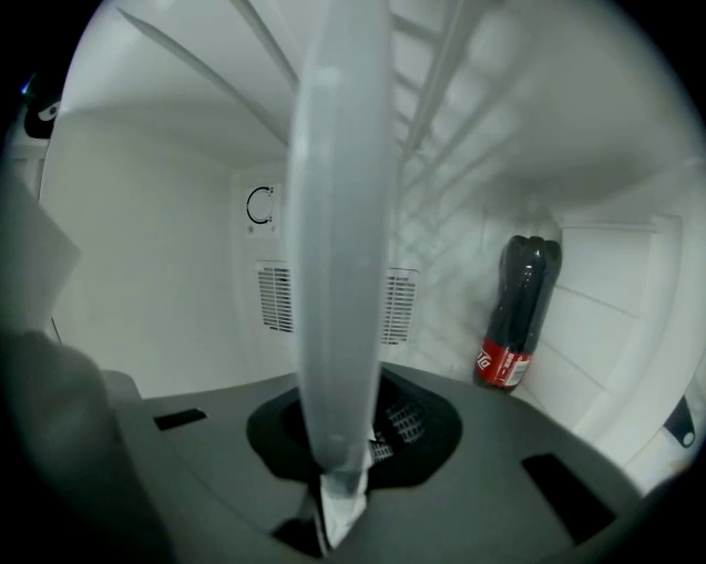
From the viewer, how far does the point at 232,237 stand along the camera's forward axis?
0.18 m

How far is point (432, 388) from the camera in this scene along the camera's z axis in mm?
68

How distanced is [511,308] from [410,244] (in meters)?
0.13

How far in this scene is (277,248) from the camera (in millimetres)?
192

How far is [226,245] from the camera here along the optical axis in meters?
0.18

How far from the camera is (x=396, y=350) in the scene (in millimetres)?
205

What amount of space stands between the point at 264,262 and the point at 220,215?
79mm

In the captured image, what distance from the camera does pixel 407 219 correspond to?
0.17 m

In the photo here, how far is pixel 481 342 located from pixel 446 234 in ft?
0.47

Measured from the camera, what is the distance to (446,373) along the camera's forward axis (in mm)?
197

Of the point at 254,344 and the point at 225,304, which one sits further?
the point at 254,344

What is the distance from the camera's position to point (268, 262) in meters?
0.20

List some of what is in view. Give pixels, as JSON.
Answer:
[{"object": "dark cola bottle", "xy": [519, 310]}]

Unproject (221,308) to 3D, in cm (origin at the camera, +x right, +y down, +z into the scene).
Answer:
(-16.6, 3.3, 17.9)

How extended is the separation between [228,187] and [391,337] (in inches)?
10.83

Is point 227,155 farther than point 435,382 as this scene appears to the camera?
Yes

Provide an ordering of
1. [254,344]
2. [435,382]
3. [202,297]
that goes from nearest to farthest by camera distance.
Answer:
[435,382], [202,297], [254,344]

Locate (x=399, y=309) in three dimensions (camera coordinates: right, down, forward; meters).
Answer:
(0.055, 0.033, 0.193)
